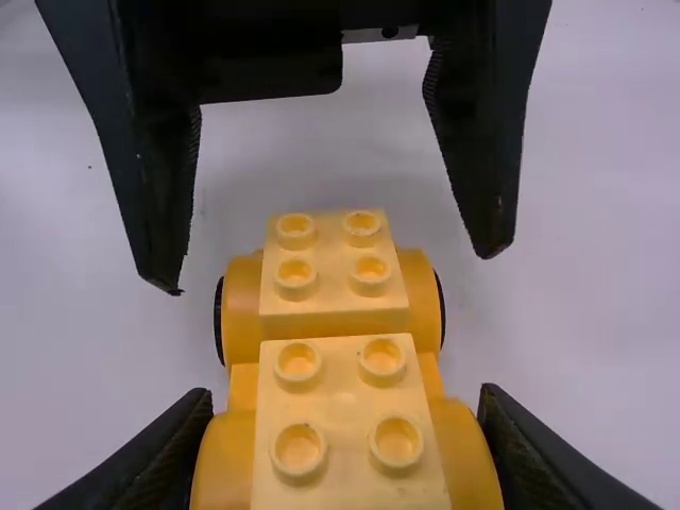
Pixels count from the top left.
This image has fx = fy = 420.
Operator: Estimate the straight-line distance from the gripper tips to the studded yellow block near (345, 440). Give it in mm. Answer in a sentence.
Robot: The distance separating the studded yellow block near (345, 440) from the fingertips is 27 mm.
